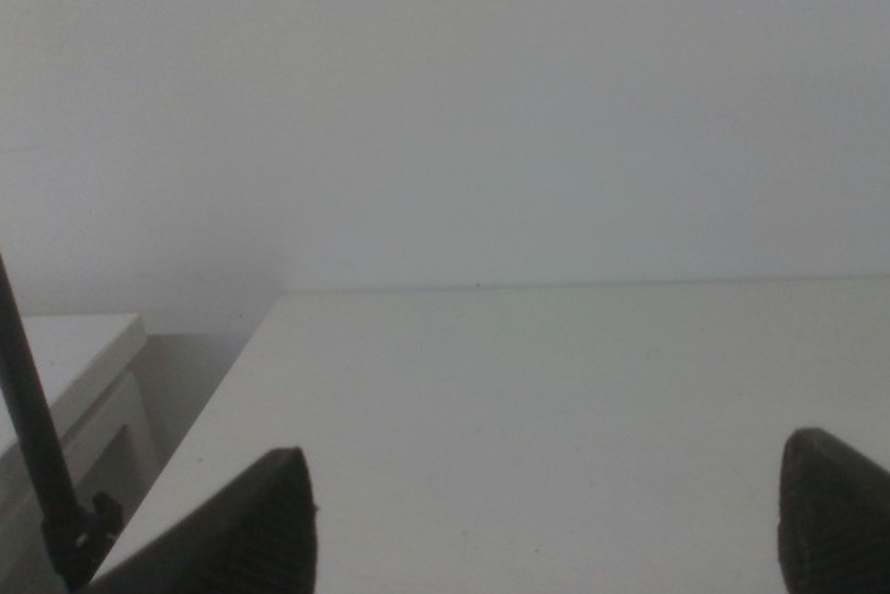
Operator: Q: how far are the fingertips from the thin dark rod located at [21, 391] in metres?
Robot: ~0.425m.
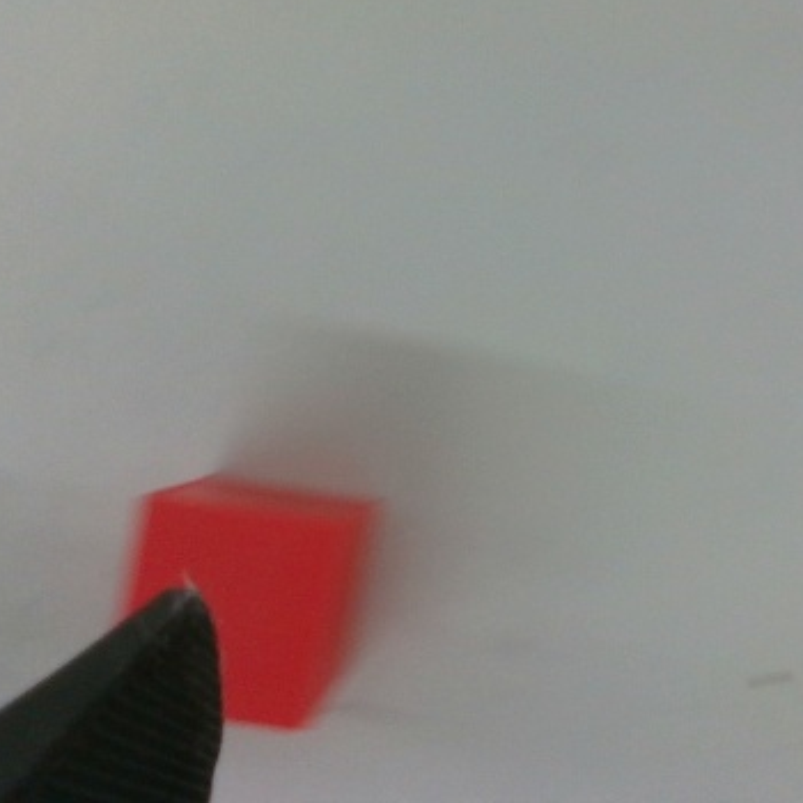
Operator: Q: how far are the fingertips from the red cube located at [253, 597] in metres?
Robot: ~0.109m.
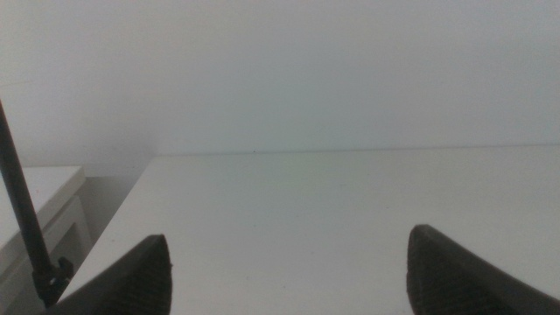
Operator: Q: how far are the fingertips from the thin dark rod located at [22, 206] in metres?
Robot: ~0.427m.
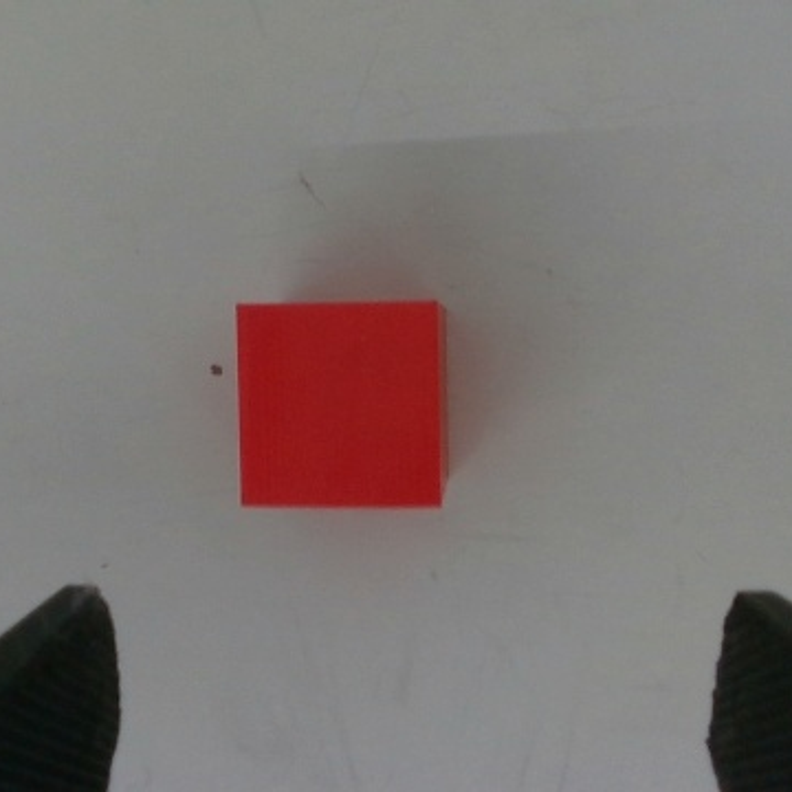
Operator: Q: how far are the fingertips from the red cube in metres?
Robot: ~0.128m.
